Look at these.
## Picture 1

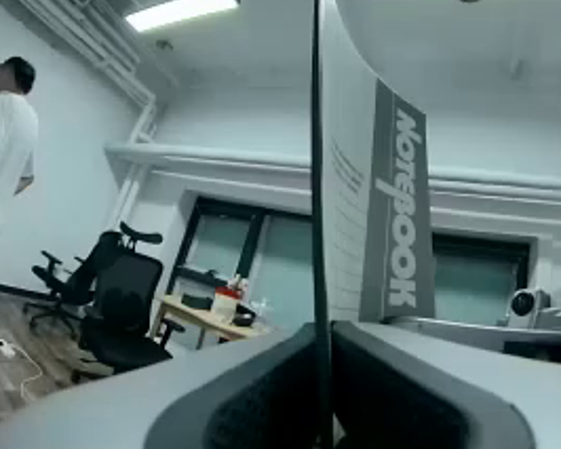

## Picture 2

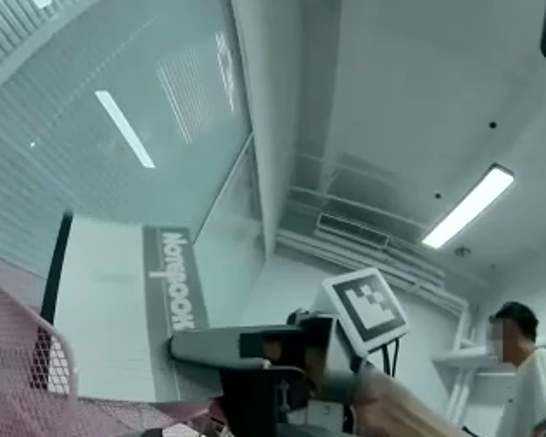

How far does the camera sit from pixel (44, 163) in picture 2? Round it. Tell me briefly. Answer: 48 cm.
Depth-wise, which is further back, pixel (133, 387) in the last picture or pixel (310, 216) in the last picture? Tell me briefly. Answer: Pixel (310, 216) in the last picture, by depth.
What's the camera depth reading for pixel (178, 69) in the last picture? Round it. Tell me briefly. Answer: Close to 91 cm.
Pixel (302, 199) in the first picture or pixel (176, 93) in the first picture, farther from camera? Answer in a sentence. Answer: Pixel (176, 93) in the first picture, it's more distant.
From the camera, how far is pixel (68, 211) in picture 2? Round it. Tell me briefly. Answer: Approximately 57 cm.
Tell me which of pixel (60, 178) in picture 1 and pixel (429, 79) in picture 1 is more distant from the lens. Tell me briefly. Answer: Pixel (60, 178) in picture 1, by depth.
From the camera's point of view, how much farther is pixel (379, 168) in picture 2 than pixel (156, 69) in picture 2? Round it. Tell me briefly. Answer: About 215 cm further away.
